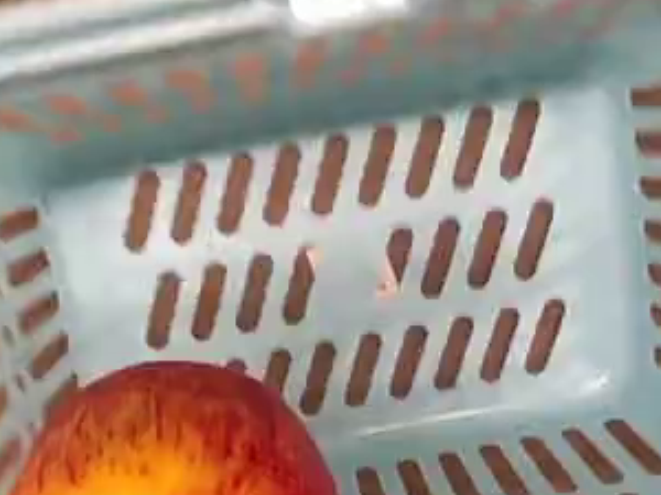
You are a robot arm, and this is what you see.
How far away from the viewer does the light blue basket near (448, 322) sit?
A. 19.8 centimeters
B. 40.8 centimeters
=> B
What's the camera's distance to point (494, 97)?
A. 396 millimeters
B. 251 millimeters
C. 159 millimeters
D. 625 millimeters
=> A
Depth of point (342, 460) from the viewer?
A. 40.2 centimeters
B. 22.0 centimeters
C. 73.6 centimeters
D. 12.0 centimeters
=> A
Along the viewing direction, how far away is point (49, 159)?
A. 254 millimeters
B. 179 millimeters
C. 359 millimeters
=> C
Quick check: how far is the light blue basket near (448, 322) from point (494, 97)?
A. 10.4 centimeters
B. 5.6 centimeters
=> A
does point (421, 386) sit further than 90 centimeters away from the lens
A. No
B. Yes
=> A
